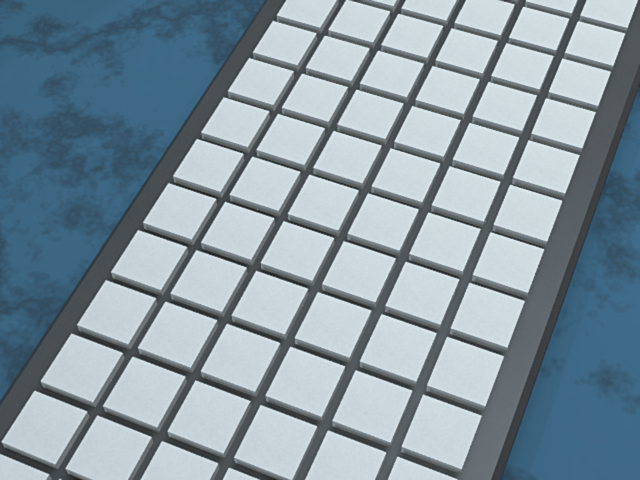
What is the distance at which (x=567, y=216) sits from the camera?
1.069ft

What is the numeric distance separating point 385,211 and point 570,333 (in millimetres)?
64

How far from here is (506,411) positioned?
0.29m

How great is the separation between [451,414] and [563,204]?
8.0 cm

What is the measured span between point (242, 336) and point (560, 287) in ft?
0.30

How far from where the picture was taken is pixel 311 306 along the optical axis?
30.6cm

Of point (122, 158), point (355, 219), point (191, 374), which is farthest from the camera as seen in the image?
point (122, 158)

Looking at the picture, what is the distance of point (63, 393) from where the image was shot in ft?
0.96

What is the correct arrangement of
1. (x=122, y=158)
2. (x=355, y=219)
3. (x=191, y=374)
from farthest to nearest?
1. (x=122, y=158)
2. (x=355, y=219)
3. (x=191, y=374)

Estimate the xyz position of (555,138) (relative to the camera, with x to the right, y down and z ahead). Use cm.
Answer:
(7.2, -3.1, 34.0)

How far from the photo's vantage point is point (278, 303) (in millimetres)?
306

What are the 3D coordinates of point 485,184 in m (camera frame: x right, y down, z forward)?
(0.049, -0.017, 0.330)

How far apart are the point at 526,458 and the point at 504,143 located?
0.10 meters

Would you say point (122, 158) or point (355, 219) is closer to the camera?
point (355, 219)

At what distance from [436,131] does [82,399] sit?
135 mm

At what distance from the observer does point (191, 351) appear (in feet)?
0.98

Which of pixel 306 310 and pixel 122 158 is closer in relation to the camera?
pixel 306 310

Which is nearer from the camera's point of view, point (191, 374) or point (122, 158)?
point (191, 374)

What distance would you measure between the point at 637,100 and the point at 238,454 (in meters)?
0.19

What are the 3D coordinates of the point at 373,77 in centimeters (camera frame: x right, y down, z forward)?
(1.7, -5.2, 35.7)

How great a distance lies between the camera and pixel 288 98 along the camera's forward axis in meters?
0.35

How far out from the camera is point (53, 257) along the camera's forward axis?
33.8cm

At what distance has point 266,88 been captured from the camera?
0.35 metres
